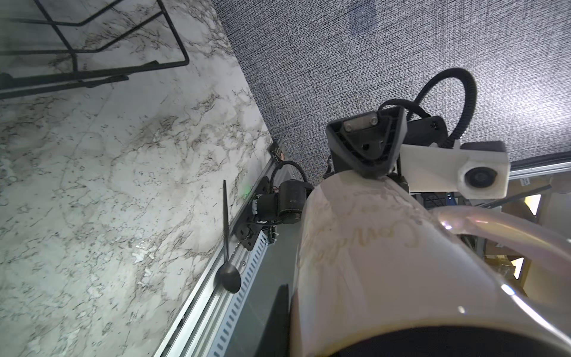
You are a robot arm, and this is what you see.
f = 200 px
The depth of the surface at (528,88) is 511 mm.
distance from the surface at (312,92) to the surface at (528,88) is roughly 558 mm
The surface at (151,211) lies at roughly 283 mm from the camera.
